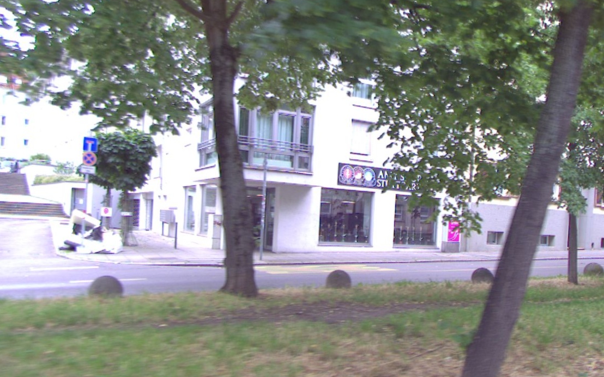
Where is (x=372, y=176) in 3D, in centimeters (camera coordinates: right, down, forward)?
(281, -46, 2108)

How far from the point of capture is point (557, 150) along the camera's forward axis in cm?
366

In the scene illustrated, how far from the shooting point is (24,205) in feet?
123

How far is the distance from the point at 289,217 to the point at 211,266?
5.75 metres

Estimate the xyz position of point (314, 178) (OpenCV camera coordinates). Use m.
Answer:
(0.46, -0.33, 18.94)

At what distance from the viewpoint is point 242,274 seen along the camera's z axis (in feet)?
26.8

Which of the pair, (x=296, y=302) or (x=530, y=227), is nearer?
(x=530, y=227)

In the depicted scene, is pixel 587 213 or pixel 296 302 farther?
pixel 587 213

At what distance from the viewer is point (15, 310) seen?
5987 millimetres

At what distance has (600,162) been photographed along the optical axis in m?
10.6

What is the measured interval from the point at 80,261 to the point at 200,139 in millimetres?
6746

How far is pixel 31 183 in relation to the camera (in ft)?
163

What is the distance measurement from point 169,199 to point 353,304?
22958mm

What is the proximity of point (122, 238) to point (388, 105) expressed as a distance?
14497 millimetres

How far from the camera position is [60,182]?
129ft

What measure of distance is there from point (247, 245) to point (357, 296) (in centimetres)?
186

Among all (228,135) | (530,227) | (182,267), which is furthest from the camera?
(182,267)

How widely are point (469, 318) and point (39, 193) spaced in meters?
45.9

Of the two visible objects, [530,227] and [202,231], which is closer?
[530,227]

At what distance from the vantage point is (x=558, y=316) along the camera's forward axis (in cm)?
627

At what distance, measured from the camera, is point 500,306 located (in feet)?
11.9

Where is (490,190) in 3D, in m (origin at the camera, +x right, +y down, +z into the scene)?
(3.51, 0.04, 9.73)

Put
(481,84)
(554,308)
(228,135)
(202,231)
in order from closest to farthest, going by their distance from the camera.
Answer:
(481,84) < (554,308) < (228,135) < (202,231)
